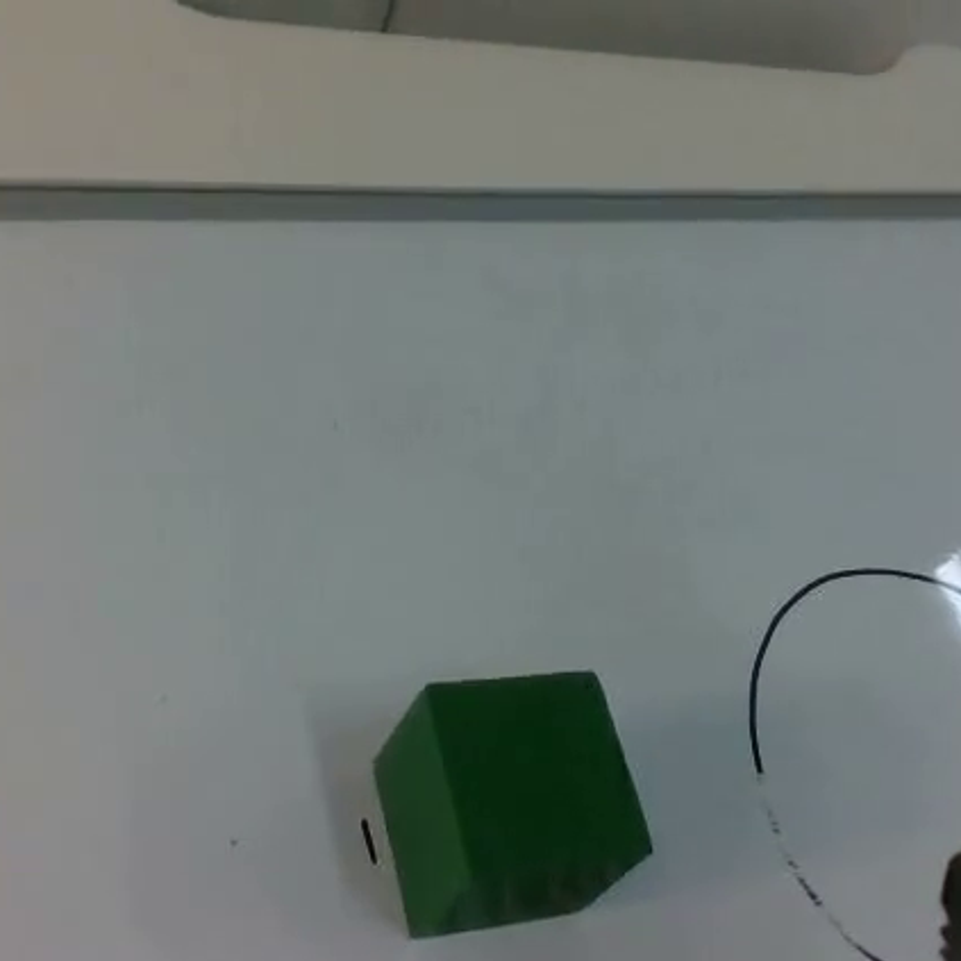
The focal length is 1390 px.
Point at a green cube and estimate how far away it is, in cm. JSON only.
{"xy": [514, 800], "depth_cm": 33.1}
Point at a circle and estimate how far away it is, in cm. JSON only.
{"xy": [843, 748], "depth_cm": 44.7}
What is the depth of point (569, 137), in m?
0.582
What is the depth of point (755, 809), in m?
0.422
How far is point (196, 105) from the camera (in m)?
0.515
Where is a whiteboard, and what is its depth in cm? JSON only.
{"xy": [205, 453], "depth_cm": 42.7}
